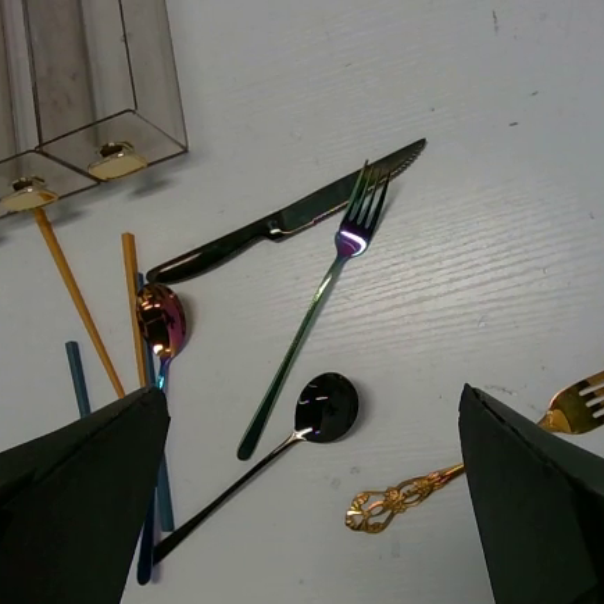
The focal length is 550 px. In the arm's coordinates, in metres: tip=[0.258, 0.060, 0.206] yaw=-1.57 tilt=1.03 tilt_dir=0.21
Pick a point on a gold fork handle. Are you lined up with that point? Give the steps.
Gold fork handle: at (372, 508)
Where the gripper would land, going straight down: (428, 400)
Offset right in the image: about -0.036 m
Offset up in the image: about -0.068 m
Image right, in the arm's axes = (cos(yaw), sin(yaw)) = (cos(-1.57), sin(-1.57)) = (0.001, -1.000)
Image up, in the arm's axes = (-sin(yaw), cos(yaw)) = (1.000, 0.001)
Move = offset right * image right + offset up * image up = -0.036 * (0.001, -1.000) + (-0.068) * (1.000, 0.001) = (-0.068, 0.036) m
Goal = tip + move = (0.258, 0.060) + (-0.068, 0.036) = (0.190, 0.096) m
Length of the move = sqrt((-0.068)^2 + 0.036^2) = 0.077 m
Lined up (within 0.02 m)? 0.077 >= 0.02, so no
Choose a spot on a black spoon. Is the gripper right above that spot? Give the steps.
Black spoon: at (326, 408)
Where the gripper would land, going straight down: (428, 400)
Offset right in the image: about -0.059 m
Offset up in the image: about -0.006 m
Image right, in the arm's axes = (cos(yaw), sin(yaw)) = (cos(-1.57), sin(-1.57)) = (0.001, -1.000)
Image up, in the arm's axes = (-sin(yaw), cos(yaw)) = (1.000, 0.001)
Move = offset right * image right + offset up * image up = -0.059 * (0.001, -1.000) + (-0.006) * (1.000, 0.001) = (-0.006, 0.059) m
Goal = tip + move = (0.258, 0.060) + (-0.006, 0.059) = (0.252, 0.119) m
Length of the move = sqrt((-0.006)^2 + 0.059^2) = 0.059 m
Lined up (within 0.02 m)? 0.059 >= 0.02, so no
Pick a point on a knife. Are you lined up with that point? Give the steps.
Knife: at (302, 214)
Where the gripper would land, going straight down: (428, 400)
Offset right in the image: about -0.084 m
Offset up in the image: about 0.123 m
Image right, in the arm's axes = (cos(yaw), sin(yaw)) = (cos(-1.57), sin(-1.57)) = (0.001, -1.000)
Image up, in the arm's axes = (-sin(yaw), cos(yaw)) = (1.000, 0.001)
Move = offset right * image right + offset up * image up = -0.084 * (0.001, -1.000) + 0.123 * (1.000, 0.001) = (0.123, 0.084) m
Goal = tip + move = (0.258, 0.060) + (0.123, 0.084) = (0.381, 0.144) m
Length of the move = sqrt(0.123^2 + 0.084^2) = 0.149 m
Lined up (within 0.02 m)? 0.149 >= 0.02, so no
